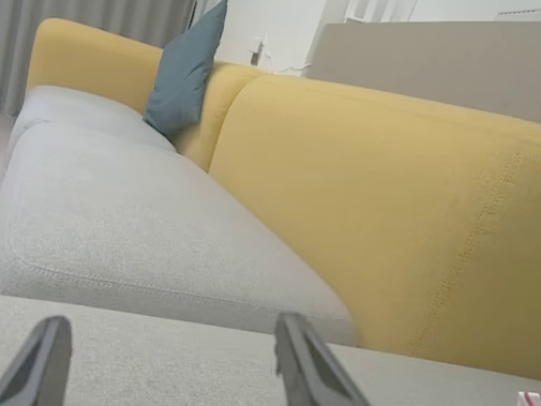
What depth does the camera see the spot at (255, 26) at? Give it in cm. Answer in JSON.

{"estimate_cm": 264.4}

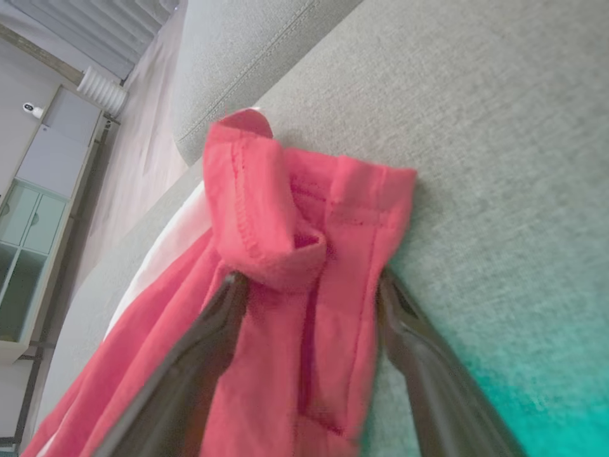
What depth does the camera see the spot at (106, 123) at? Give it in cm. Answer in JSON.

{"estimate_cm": 272.5}

